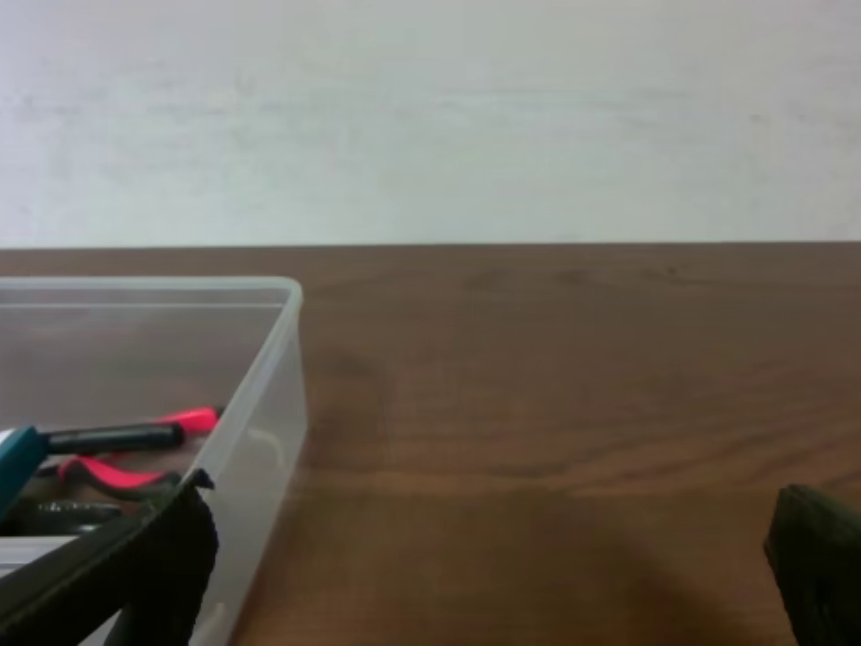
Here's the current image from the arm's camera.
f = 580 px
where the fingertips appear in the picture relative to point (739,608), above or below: above
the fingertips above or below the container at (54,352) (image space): below
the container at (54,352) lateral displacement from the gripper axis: 25.4 cm to the left
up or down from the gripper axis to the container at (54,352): down
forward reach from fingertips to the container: 22.5 cm
